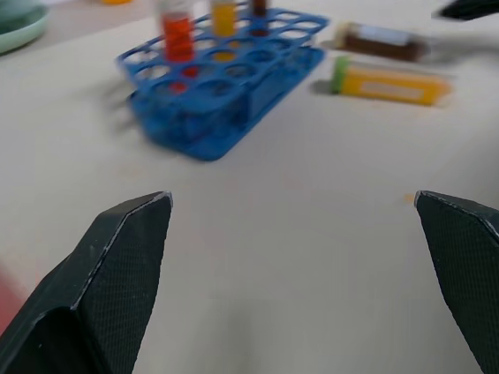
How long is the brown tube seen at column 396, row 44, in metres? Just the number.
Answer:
0.113
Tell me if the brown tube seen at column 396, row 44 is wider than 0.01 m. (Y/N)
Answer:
Y.
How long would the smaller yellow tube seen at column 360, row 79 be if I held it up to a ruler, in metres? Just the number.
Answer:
0.109
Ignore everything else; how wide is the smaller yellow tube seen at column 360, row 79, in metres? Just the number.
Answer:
0.029
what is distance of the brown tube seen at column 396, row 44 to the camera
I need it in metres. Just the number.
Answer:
0.405
